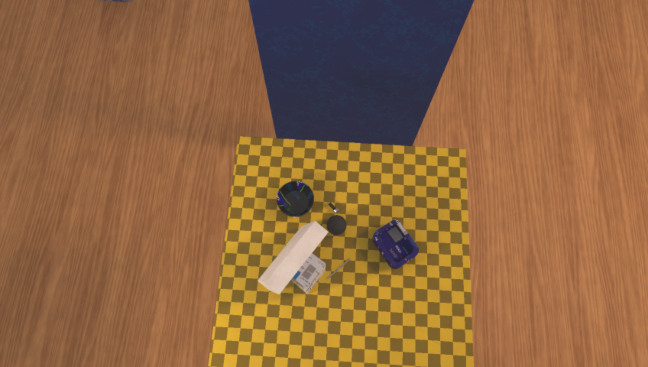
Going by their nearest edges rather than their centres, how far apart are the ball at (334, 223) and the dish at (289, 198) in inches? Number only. 1.7
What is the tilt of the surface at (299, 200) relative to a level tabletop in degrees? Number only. 0
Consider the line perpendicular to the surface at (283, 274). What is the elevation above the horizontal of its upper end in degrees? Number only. 74
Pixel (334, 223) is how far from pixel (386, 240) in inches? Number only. 4.7
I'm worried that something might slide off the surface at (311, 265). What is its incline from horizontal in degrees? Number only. 0
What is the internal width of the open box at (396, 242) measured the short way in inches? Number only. 2.0
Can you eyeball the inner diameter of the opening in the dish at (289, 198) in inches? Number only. 3.0
